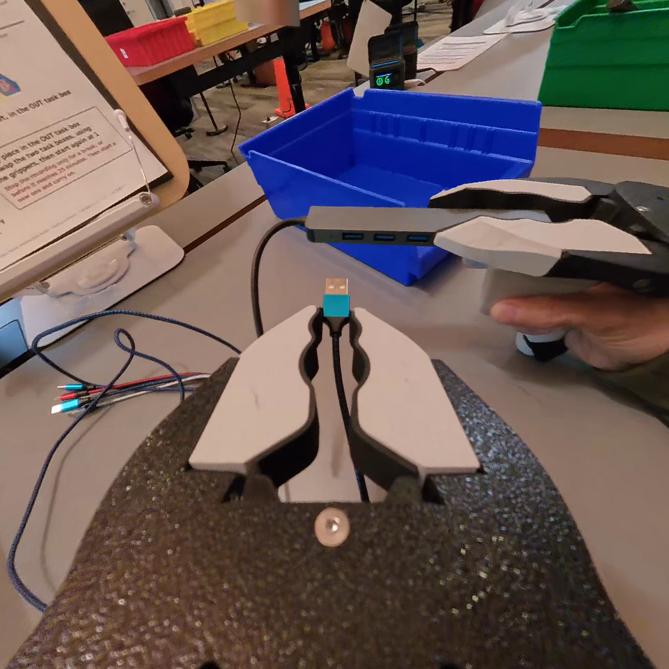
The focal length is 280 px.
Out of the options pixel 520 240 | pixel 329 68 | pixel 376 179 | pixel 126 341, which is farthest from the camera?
pixel 329 68

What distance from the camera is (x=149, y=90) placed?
4.274 ft

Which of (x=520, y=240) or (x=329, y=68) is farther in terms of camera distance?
(x=329, y=68)

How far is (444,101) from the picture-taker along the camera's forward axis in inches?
13.46

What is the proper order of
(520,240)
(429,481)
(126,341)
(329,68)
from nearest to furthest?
(429,481)
(520,240)
(126,341)
(329,68)

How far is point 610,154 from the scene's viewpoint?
37.9cm

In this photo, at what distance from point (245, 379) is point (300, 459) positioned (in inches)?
1.15

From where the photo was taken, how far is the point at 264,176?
1.220 ft

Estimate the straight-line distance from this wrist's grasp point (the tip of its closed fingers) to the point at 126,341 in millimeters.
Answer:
316

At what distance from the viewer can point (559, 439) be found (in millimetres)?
198

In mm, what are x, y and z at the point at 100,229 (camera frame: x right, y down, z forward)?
(-248, -111, 297)

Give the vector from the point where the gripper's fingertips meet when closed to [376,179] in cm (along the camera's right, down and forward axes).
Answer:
(6.8, -23.8, 30.9)

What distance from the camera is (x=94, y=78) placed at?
11.57 inches

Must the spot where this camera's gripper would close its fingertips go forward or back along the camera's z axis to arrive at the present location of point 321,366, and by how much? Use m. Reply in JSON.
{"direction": "forward", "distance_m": 0.126}

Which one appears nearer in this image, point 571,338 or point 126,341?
point 571,338

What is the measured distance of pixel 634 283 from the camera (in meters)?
0.127

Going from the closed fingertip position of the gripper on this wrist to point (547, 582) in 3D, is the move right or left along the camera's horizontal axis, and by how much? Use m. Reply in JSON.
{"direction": "right", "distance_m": 0.033}

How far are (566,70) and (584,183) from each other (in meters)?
0.435

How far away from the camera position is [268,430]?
7.0 cm

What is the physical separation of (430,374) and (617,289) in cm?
14.7

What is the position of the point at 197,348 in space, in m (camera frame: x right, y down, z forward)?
(-0.152, 0.016, 0.311)

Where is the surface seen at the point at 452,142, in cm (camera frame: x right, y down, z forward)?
(15.2, -24.6, 36.0)

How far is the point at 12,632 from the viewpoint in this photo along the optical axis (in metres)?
0.188

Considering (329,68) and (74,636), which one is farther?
(329,68)

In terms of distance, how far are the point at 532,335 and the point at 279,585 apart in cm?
22.0

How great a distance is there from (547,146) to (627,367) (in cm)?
41.6

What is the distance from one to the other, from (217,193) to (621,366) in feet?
2.017
